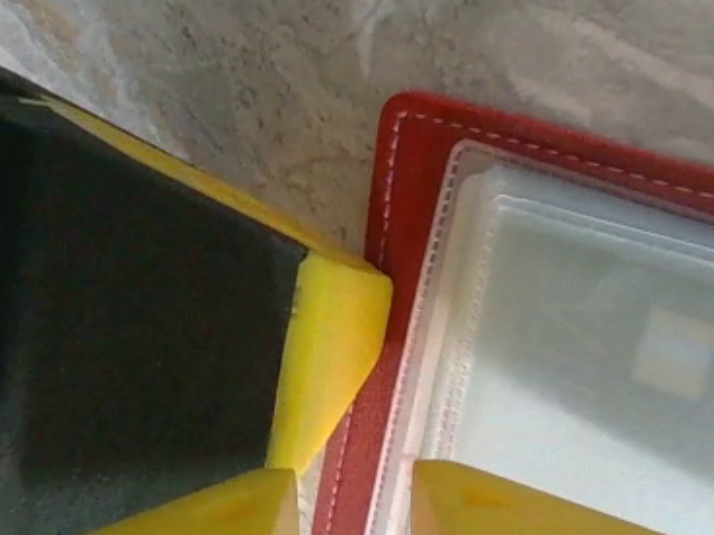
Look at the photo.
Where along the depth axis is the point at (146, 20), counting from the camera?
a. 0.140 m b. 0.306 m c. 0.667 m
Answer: a. 0.140 m
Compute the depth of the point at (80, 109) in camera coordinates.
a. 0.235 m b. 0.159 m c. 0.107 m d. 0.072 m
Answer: c. 0.107 m
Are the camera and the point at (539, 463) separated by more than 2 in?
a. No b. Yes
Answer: b. Yes
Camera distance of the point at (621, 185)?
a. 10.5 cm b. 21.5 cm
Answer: a. 10.5 cm
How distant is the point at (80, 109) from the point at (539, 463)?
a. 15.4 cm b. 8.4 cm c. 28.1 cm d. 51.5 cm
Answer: b. 8.4 cm
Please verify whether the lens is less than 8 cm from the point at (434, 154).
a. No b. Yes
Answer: a. No
